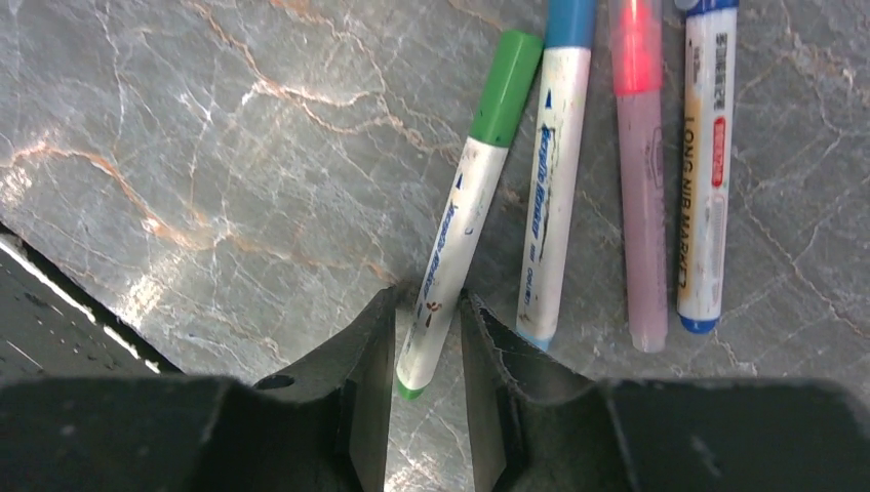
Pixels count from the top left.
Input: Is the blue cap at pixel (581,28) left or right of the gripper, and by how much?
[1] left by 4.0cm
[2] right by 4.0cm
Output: 2
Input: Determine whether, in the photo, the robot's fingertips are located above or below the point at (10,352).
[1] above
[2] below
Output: 1
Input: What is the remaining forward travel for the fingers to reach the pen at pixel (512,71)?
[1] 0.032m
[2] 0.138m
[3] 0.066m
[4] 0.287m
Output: 1
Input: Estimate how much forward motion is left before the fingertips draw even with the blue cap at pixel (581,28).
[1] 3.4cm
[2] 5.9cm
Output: 1
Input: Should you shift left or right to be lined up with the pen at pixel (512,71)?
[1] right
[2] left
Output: 1
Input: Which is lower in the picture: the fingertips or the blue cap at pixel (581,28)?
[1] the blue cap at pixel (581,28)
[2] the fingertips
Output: 2
